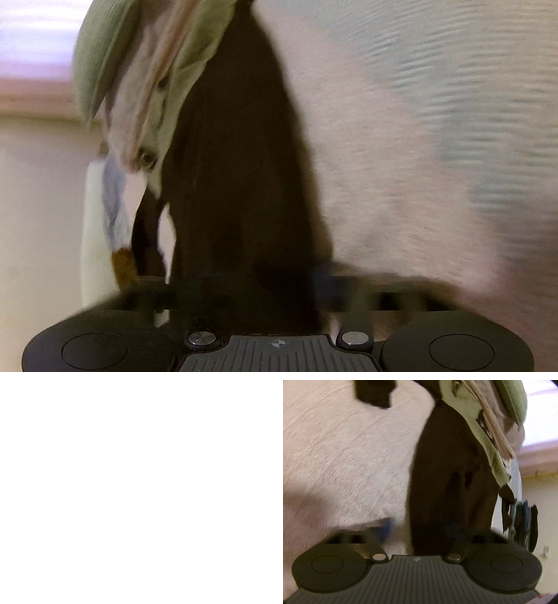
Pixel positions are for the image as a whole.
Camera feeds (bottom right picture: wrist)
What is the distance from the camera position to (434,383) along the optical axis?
0.248 m

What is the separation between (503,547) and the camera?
0.060 m

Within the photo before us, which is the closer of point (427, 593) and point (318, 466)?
point (427, 593)

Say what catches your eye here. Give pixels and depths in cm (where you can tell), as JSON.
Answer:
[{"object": "pale pink bedcover", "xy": [343, 457], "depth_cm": 14.5}, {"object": "large dark brown garment", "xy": [446, 466]}, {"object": "olive band", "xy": [487, 445]}, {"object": "beige garment", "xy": [493, 415], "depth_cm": 46.5}, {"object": "green pillow", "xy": [513, 398]}]

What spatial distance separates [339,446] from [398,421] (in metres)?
0.113

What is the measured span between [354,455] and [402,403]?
14.7 cm

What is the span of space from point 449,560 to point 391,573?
30 mm

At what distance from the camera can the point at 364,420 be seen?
0.163 metres

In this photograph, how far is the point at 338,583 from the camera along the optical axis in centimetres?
3.7

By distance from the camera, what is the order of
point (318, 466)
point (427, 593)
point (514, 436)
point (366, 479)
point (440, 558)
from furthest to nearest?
point (514, 436), point (366, 479), point (318, 466), point (440, 558), point (427, 593)

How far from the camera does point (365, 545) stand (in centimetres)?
7.1

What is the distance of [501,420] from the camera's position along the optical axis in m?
0.471

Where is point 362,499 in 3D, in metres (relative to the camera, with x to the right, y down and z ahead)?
(-0.075, 0.011, 0.157)

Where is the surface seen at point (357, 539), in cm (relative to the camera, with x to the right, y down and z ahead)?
(-4.4, 3.4, 8.0)

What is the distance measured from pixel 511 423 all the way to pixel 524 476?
5.968ft

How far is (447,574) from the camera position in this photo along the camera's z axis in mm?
49

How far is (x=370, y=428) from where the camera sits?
0.170 m

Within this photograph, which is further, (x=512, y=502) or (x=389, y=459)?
(x=512, y=502)
